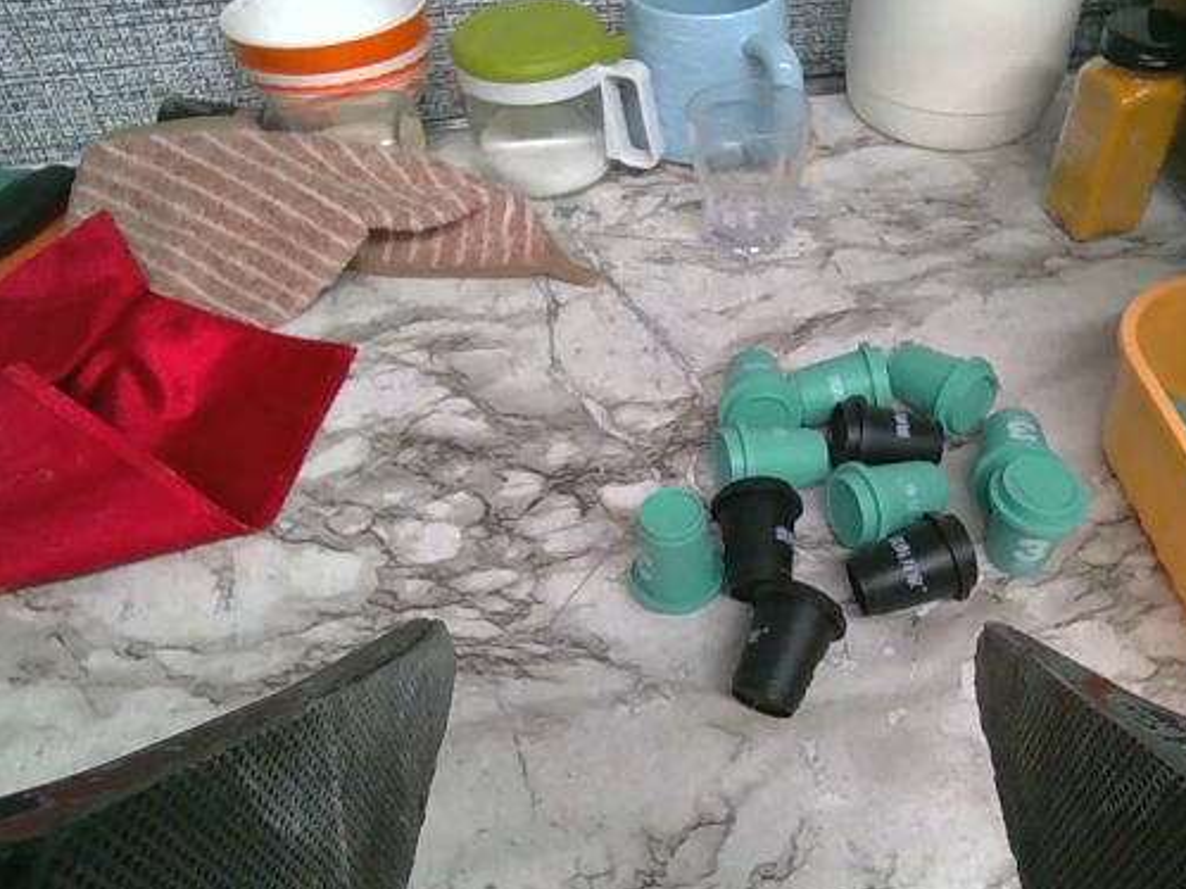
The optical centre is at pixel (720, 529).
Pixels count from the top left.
Q1. Where in 3D space is the small amber bottle, relative to the camera? Use the camera axes x forward, y right, z up and give the answer in cm.
A1. 44.6, 19.9, 21.2

